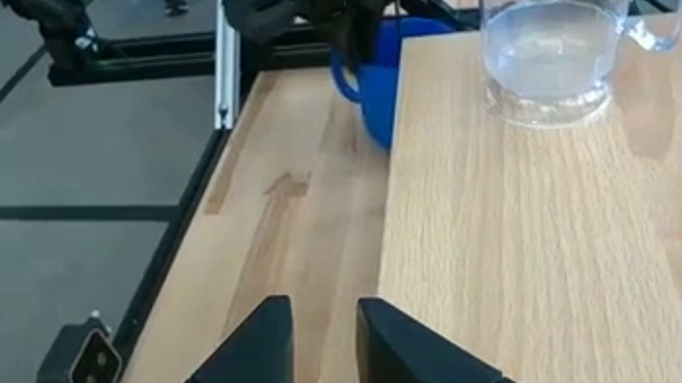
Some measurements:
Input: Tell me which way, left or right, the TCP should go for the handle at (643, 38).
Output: That's right.
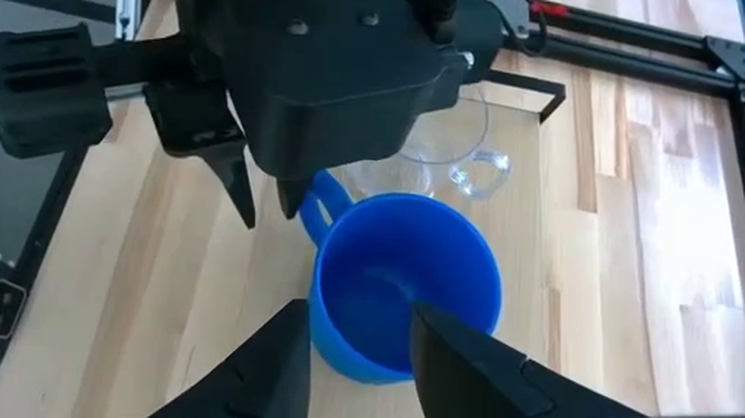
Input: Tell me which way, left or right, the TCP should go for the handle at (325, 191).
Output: That's left.
